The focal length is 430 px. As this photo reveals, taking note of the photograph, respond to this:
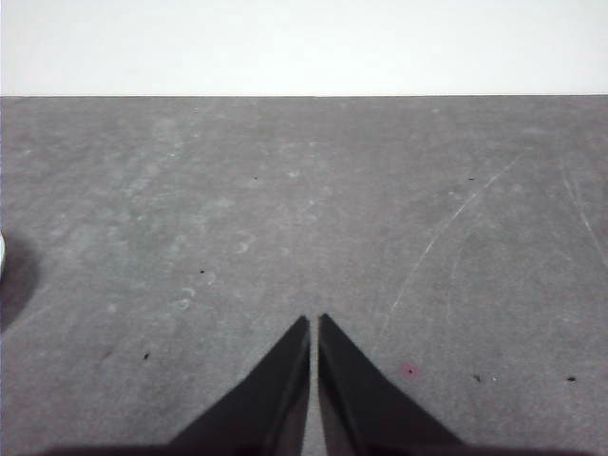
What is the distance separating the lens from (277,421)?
0.073 m

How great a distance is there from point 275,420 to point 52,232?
1.238ft

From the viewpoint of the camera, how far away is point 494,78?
671 millimetres

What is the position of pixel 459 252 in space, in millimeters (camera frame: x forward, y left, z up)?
(347, -119, -21)

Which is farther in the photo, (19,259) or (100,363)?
(19,259)

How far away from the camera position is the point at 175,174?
473mm

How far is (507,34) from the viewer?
636 mm

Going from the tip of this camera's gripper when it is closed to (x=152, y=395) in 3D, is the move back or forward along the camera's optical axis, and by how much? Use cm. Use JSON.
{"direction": "forward", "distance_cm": 11.3}

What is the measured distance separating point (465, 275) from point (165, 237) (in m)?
0.245

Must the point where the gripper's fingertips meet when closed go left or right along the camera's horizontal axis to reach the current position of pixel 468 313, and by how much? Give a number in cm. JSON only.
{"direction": "right", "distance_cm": 10.5}

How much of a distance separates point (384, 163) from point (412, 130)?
0.371 ft

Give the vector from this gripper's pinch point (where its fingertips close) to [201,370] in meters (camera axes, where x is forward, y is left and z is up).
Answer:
(0.126, 0.065, -0.054)

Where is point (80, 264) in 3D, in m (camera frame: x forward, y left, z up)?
(0.336, 0.181, -0.030)

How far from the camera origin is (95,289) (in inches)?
12.27

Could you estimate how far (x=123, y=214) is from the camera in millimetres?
402

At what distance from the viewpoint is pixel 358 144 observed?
535 millimetres

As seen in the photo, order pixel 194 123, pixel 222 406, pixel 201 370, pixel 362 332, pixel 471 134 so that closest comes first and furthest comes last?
pixel 222 406 → pixel 201 370 → pixel 362 332 → pixel 471 134 → pixel 194 123

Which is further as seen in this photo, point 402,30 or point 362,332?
point 402,30

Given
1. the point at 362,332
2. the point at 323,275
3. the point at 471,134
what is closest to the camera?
the point at 362,332

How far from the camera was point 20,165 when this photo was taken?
495mm

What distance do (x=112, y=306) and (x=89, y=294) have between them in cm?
2.4

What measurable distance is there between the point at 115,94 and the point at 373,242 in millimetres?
571

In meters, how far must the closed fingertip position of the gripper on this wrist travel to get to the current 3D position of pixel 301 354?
0.026

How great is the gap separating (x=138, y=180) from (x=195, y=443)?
1.436 ft

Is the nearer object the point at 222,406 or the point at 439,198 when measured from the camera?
the point at 222,406

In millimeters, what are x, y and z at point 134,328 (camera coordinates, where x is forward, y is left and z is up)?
(279, 115, -66)

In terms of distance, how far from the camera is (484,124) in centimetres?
58.3
